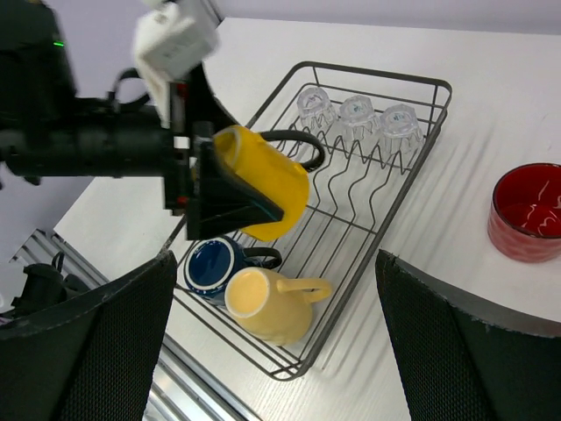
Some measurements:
Operator: Switching this landscape shot to portrait by rotating it 90 degrees to the right, is the blue mug @ (215, 260) below or above the red mug @ (524, 217)?
(A) below
(B) above
Robot: B
Operator: Suppose a gust pushed the red mug @ (524, 217) rightward in the camera's view. Would that bring it nearer to the cream mug @ (267, 303) side to side?
(A) no
(B) yes
Robot: A
